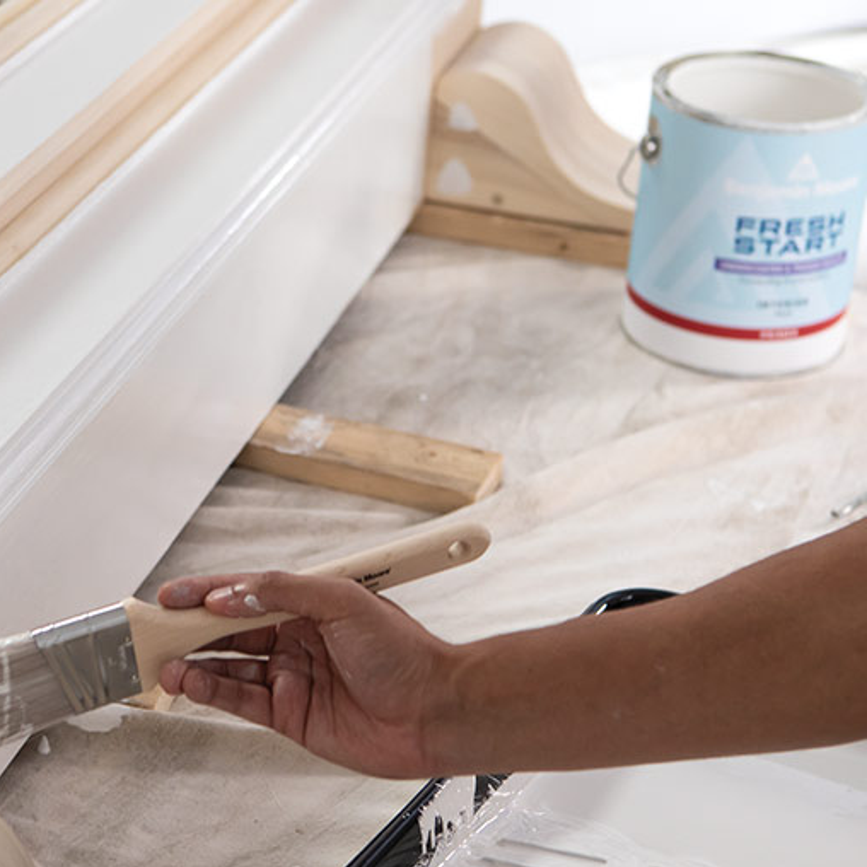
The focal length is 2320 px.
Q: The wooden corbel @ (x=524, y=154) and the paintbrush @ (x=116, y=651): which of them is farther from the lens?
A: The wooden corbel, I'd say.
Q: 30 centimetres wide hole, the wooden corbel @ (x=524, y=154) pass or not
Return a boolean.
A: true
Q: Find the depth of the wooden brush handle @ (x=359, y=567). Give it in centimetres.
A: Its depth is about 108.1 centimetres.
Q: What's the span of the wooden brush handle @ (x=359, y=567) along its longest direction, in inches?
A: 6.7 inches, roughly.
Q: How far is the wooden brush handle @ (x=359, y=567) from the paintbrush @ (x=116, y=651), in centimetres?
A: I'd say 11.9 centimetres.
